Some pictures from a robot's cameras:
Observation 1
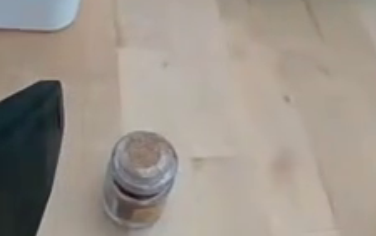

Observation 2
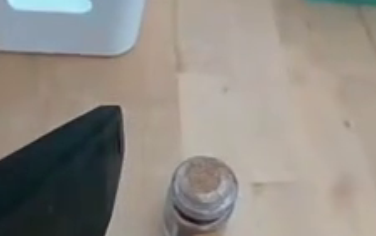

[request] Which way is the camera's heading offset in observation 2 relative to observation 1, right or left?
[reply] left
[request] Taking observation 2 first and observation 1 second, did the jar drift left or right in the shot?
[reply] left
